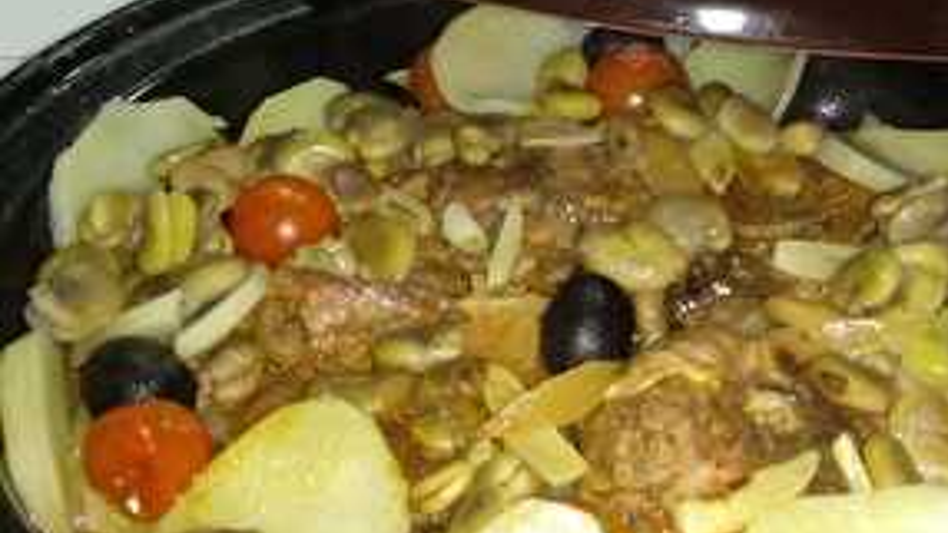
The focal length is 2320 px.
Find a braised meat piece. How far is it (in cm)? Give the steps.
Location: (697, 422)
Edge pixels: (588, 461), (800, 385)
Size in the image = √((800 − 588)² + (461 − 385)²) = 225 px
Physical size ≈ 5.1 cm
Distance from the camera = focal length × physical size ÷ size in the image = 2320 × 5.1 ÷ 225 = 52.6 cm
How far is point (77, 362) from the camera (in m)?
0.55
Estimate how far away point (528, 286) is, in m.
0.58
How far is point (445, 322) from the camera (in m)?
0.57
